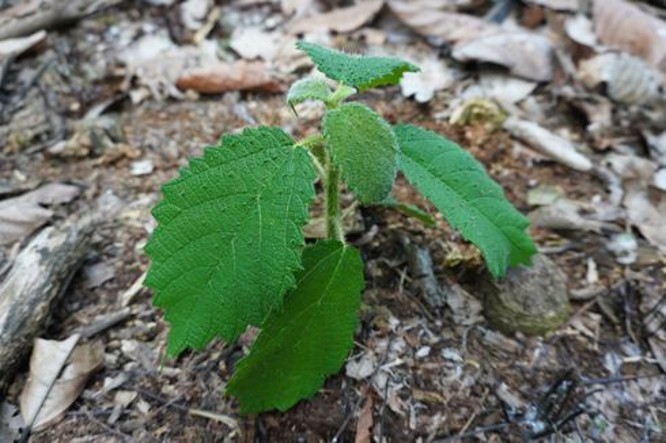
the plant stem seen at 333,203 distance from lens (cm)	43.2
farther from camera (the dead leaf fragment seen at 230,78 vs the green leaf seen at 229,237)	dead leaf fragment
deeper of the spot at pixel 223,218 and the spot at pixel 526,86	spot at pixel 526,86
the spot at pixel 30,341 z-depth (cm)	44.7
